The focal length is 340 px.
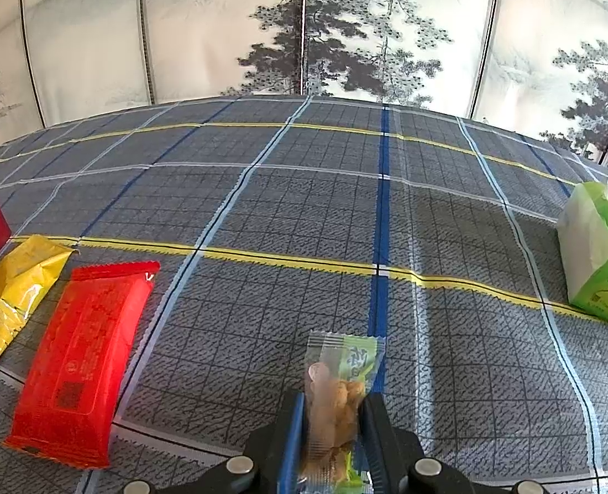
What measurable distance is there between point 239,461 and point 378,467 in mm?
34

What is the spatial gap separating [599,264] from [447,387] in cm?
12.0

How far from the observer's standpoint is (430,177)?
27.0 cm

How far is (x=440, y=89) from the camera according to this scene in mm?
838

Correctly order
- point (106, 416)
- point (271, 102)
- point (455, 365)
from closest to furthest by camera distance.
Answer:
point (106, 416) → point (455, 365) → point (271, 102)

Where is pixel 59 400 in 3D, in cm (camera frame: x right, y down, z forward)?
(-10.5, 5.7, 10.5)

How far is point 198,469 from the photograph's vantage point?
99mm

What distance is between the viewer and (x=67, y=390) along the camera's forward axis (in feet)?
0.356

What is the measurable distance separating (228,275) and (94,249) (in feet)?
0.346

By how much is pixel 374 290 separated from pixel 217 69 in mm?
940

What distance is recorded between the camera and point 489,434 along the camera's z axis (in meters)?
0.104

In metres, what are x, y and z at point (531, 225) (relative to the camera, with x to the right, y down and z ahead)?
(0.176, -0.024, 0.224)

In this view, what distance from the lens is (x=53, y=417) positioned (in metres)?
0.099

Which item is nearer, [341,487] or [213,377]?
[341,487]

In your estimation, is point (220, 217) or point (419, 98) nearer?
point (220, 217)

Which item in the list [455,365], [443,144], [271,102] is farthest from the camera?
[271,102]

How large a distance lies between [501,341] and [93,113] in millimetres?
1303

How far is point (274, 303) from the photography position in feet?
0.529

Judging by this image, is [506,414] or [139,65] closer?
[506,414]

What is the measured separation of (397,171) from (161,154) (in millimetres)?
226

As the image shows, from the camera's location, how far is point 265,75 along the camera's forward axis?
2.835 feet

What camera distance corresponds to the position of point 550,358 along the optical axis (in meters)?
0.130

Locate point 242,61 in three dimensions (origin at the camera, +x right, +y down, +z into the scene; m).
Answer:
(-0.177, -0.530, 0.846)
